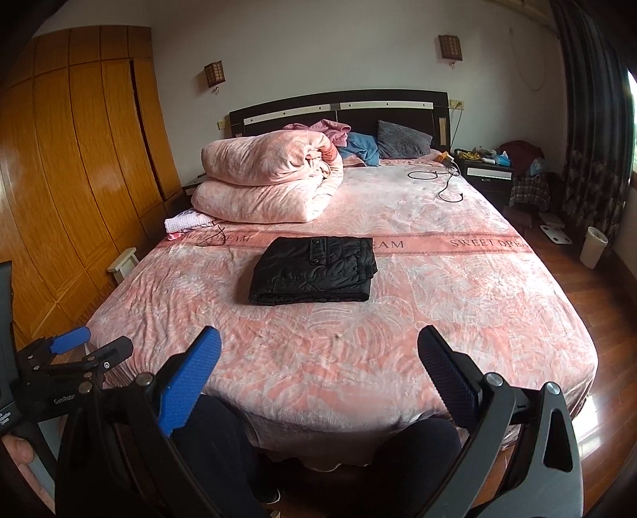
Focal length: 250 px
From the camera, how far is the surface at (314, 365)?
Answer:
Maybe 47.0 cm.
From the camera, how far is the surface at (511, 176)?
Answer:
Maybe 150.6 cm.
From the camera, how far is the surface at (203, 201)?
Answer:
Maybe 112.4 cm.
From the camera, how far is the surface at (260, 385)?
Answer:
Maybe 43.6 cm.
From the camera, how far is the surface at (512, 359)?
Answer:
Maybe 36.9 cm.
